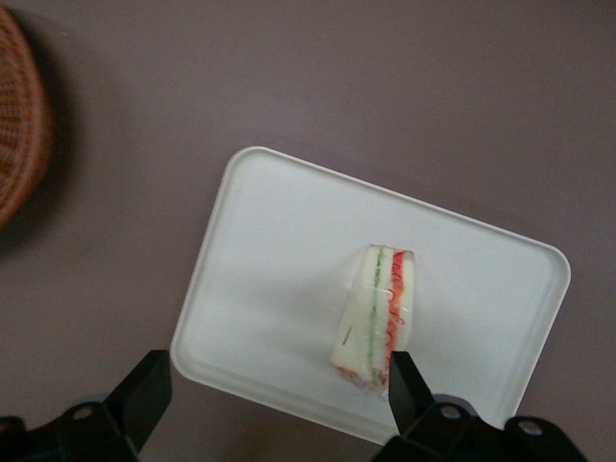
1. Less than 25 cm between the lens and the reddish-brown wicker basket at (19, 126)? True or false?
false
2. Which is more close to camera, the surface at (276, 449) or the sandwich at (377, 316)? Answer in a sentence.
The nearer one is the sandwich at (377, 316).
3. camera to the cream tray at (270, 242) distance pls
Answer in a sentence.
The cream tray at (270, 242) sits about 40.2 cm away.
